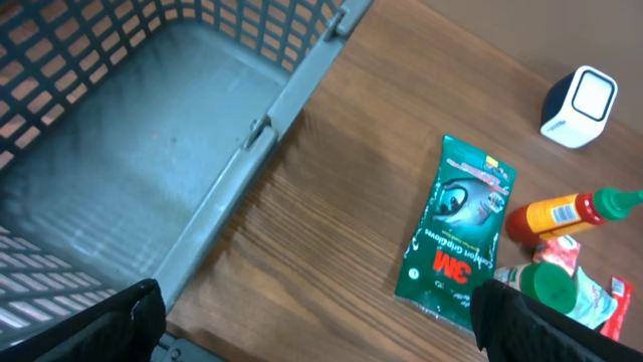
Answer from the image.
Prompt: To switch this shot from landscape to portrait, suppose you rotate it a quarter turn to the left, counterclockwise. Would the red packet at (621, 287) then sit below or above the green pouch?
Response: above

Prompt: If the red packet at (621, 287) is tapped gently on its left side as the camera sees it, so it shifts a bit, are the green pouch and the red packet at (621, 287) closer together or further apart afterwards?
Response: further apart

